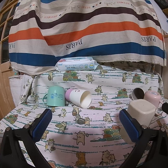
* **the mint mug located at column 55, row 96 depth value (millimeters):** 320
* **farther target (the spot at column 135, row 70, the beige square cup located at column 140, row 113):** spot at column 135, row 70
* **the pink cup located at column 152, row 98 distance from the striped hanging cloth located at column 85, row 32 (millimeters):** 471
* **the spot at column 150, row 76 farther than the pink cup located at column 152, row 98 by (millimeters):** 200
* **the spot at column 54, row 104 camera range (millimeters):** 310
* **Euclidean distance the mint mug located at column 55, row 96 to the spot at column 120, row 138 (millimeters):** 285
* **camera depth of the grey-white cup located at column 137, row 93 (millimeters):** 397
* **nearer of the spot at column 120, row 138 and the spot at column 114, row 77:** spot at column 120, row 138
